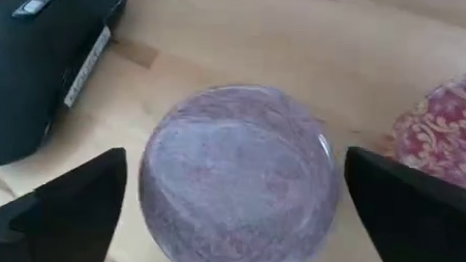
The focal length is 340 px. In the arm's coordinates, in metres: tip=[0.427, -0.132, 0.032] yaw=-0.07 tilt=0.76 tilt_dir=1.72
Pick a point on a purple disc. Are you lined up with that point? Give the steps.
Purple disc: pixel (236, 177)
Going straight down, the gripper lands at: (240, 163)
Error right in the picture ~ -0.001 m
Error up in the picture ~ -0.006 m
Picture right, in the arm's axes = (cos(yaw), sin(yaw)) = (cos(-0.07), sin(-0.07)) = (0.998, -0.070)
Picture up, in the arm's axes = (-sin(yaw), cos(yaw)) = (0.070, 0.998)
Move = error right * picture right + error up * picture up = -0.001 * (0.998, -0.070) + (-0.006) * (0.070, 0.998) = (-0.001, -0.006) m
Goal = tip + move = (0.427, -0.132) + (-0.001, -0.006) = (0.426, -0.138) m
Distance to move = sqrt((-0.001)**2 + (-0.006)**2) = 0.006 m
Lined up (within 0.02 m)? 0.006 < 0.02, so yes
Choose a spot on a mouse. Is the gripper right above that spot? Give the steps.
Mouse: pixel (25, 54)
Going straight down, the gripper lands at: (240, 163)
Error right in the picture ~ -0.097 m
Error up in the picture ~ 0.054 m
Picture right, in the arm's axes = (cos(yaw), sin(yaw)) = (cos(-0.07), sin(-0.07)) = (0.998, -0.070)
Picture up, in the arm's axes = (-sin(yaw), cos(yaw)) = (0.070, 0.998)
Move = error right * picture right + error up * picture up = -0.097 * (0.998, -0.070) + 0.054 * (0.070, 0.998) = (-0.093, 0.061) m
Goal = tip + move = (0.427, -0.132) + (-0.093, 0.061) = (0.334, -0.071) m
Distance to move = sqrt((-0.093)**2 + 0.061**2) = 0.111 m
Lined up (within 0.02 m)? 0.111 >= 0.02, so no
